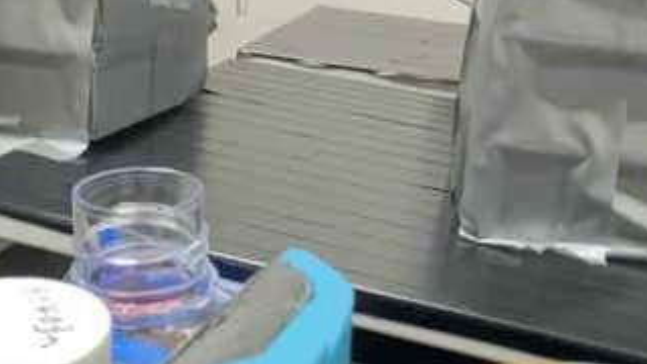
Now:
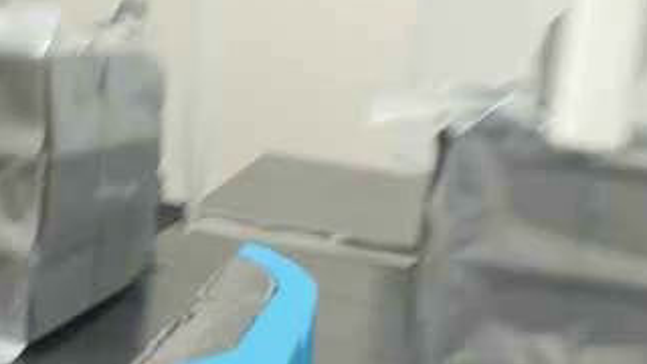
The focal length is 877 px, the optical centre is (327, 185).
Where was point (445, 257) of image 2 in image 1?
[492, 35]
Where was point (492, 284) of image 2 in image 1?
[537, 61]
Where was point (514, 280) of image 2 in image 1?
[561, 57]
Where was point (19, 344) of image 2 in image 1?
[81, 144]
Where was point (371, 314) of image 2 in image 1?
[419, 131]
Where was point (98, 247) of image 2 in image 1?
[153, 57]
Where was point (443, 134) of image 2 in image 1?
out of view
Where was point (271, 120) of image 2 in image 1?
out of view
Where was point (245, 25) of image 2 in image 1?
out of view
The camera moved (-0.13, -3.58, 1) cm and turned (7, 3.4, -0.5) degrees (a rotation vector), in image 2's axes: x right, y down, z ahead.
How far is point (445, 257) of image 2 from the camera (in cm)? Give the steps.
Same point in image 1: (492, 35)
Lens distortion: small
Without the rotation = (492, 35) rotated by (-7, -3.4, 0.5) degrees = (438, 146)
Parallax in y = 146 - 257 = -111 px
Pixels from centre = 146 - 185 = -39 px
Depth = (focal length · move down - pixels from centre · move ahead) / parallax = (877 · (-3.58) - (-39) · 1) / (-111) = (-3139.66 - (-39)) / (-111) = -3100.66 / (-111) = 27.9 cm
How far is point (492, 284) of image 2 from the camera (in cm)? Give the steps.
Same point in image 1: (537, 61)
Lens distortion: small
Without the rotation = (537, 61) rotated by (-7, -3.4, 0.5) degrees = (481, 171)
Parallax in y = 171 - 284 = -113 px
Pixels from centre = 171 - 185 = -14 px
Depth = (focal length · move down - pixels from centre · move ahead) / parallax = (877 · (-3.58) - (-14) · 1) / (-113) = (-3139.66 - (-14)) / (-113) = -3125.66 / (-113) = 27.7 cm
